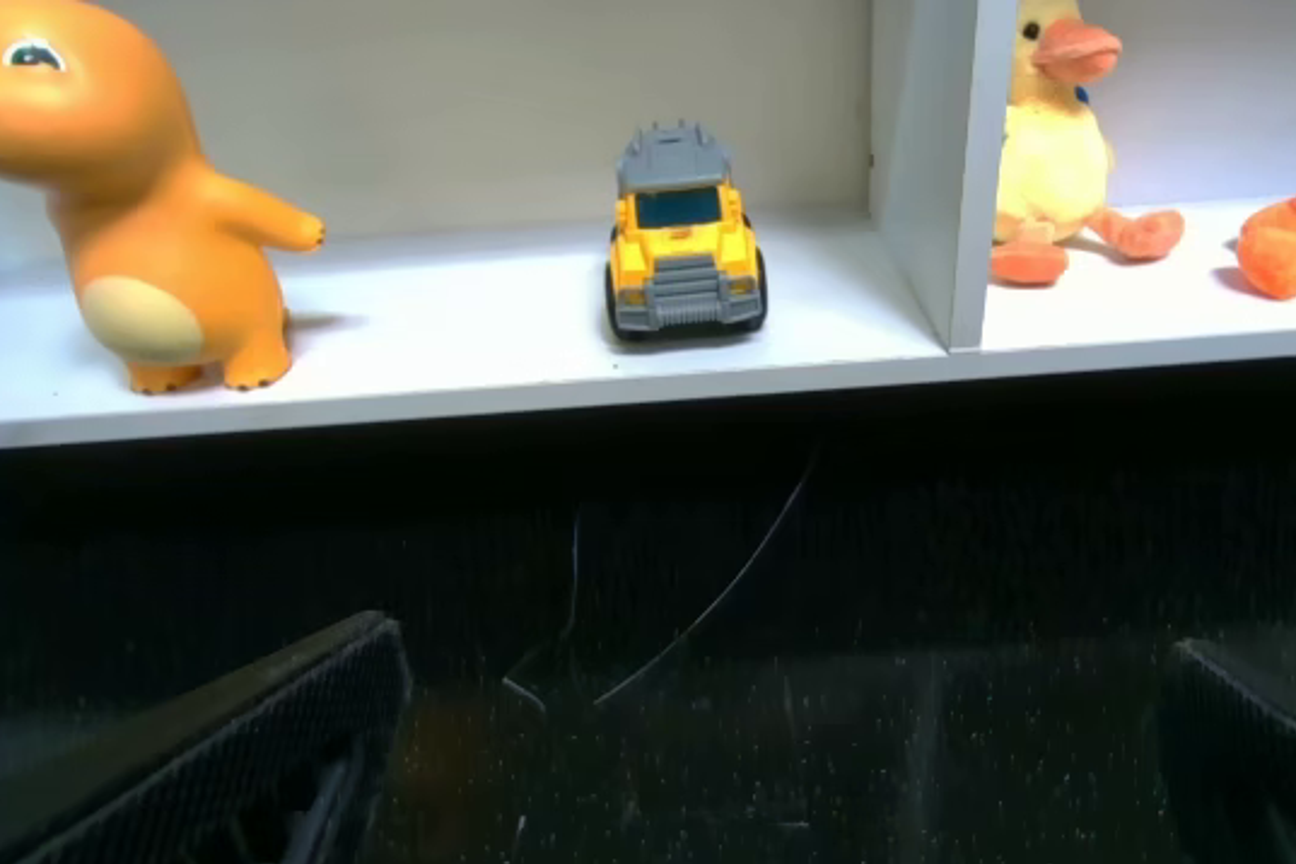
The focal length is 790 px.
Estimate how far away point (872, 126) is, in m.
0.413
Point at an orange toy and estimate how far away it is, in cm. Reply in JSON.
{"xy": [167, 228], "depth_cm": 28.2}
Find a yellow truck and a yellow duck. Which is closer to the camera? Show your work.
Yellow truck: pixel (689, 264), depth: about 30.0 cm
Yellow duck: pixel (1058, 158), depth: about 33.6 cm
Comparison: 30.0 < 33.6
Answer: yellow truck
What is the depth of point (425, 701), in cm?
29.2
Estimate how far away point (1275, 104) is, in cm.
40.1
